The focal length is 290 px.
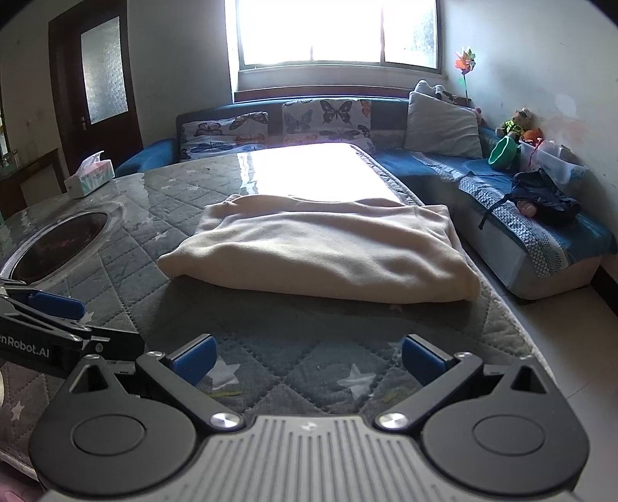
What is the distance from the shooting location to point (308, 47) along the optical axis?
214.8 cm

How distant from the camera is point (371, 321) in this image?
0.688 feet

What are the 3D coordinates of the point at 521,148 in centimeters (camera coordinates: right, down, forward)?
(133.7, -74.9, 132.1)

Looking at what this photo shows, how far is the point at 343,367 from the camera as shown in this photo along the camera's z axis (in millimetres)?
179

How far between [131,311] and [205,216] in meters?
0.14

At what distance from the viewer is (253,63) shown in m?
2.18

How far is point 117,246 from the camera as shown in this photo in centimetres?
32.2

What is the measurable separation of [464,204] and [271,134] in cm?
131.0

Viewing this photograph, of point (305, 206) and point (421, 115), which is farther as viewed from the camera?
point (421, 115)

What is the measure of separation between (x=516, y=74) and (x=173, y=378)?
8.234 ft

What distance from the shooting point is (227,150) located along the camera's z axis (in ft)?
5.35

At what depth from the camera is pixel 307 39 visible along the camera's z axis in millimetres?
2103

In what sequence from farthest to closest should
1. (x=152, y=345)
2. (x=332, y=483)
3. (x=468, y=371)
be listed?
(x=152, y=345)
(x=468, y=371)
(x=332, y=483)

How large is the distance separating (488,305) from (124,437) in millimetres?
258

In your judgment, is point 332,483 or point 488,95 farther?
point 488,95

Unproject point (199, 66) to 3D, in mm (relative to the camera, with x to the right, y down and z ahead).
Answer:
(-797, -1455, 1586)

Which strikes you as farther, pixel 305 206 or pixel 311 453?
pixel 305 206

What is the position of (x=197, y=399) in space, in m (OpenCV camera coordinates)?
(-0.029, 0.034, 0.064)

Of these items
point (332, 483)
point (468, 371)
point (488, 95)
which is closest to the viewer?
point (332, 483)

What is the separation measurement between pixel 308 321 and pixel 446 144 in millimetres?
2062

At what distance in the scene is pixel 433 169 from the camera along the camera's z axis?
1499 millimetres

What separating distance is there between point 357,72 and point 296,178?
8.138ft

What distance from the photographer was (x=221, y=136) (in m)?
1.69
